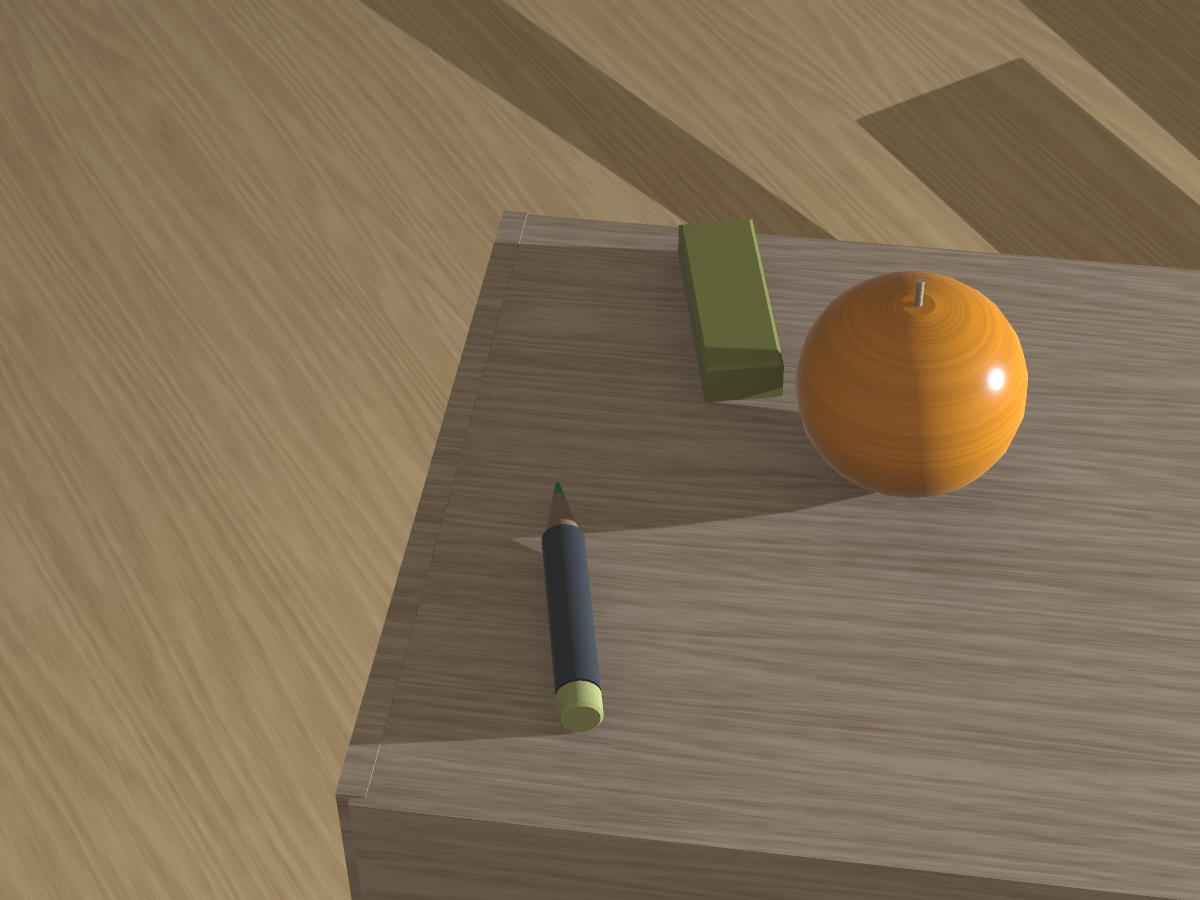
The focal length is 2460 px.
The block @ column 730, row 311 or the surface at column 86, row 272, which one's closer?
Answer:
The block @ column 730, row 311.
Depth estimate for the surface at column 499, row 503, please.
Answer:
84 cm.
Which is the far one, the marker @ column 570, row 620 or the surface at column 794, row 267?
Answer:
The surface at column 794, row 267.
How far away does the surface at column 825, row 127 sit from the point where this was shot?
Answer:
338 cm.
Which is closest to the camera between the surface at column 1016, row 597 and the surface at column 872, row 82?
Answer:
The surface at column 1016, row 597.
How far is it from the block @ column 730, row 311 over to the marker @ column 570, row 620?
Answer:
15 cm.
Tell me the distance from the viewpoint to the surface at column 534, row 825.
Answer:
74 cm.
